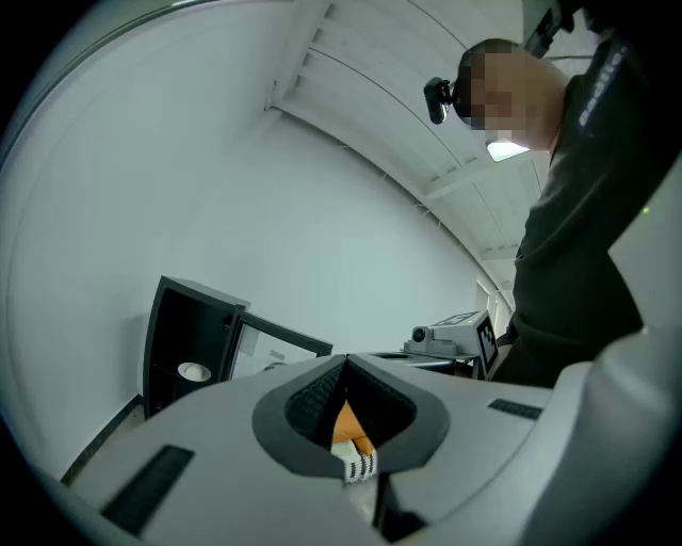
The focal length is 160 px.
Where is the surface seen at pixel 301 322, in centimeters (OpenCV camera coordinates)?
(-30.5, 35.7, 114.6)

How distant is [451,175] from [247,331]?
7.075 ft

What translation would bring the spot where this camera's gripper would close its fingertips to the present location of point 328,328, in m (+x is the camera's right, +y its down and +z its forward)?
(-0.115, 0.379, 1.122)

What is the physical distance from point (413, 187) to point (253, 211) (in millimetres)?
1647

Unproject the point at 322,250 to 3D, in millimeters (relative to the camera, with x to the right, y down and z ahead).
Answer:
(-159, -194, 1265)

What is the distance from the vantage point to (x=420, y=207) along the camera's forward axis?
1876mm

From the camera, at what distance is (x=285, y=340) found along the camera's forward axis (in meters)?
0.500

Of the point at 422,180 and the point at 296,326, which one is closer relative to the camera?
the point at 296,326

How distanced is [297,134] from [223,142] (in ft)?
2.304

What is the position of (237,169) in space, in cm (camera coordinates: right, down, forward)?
(-82.7, -83.1, 100.2)

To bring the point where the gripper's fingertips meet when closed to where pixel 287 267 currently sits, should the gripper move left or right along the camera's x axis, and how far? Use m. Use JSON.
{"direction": "left", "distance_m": 0.410}

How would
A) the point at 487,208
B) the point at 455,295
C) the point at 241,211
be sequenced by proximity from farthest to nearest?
the point at 455,295
the point at 487,208
the point at 241,211

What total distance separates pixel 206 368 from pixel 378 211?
1794mm

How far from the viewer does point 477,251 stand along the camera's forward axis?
7.356ft

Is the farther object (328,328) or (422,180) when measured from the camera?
(422,180)

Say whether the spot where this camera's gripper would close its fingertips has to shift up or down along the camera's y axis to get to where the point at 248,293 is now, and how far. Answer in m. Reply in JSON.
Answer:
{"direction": "down", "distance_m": 0.079}

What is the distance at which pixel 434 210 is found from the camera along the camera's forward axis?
1.787 meters

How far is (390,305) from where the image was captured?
4.962 ft

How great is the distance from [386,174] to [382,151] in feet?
0.877

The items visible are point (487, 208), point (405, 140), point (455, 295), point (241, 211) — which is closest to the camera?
point (241, 211)

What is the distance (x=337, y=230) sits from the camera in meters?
1.336

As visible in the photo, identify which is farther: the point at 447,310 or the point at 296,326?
the point at 447,310

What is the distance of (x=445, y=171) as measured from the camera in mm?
1409

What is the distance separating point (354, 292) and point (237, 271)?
0.915m

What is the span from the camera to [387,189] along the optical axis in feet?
5.404

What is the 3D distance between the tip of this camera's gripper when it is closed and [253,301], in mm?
1104

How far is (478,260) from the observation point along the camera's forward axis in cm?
227.4
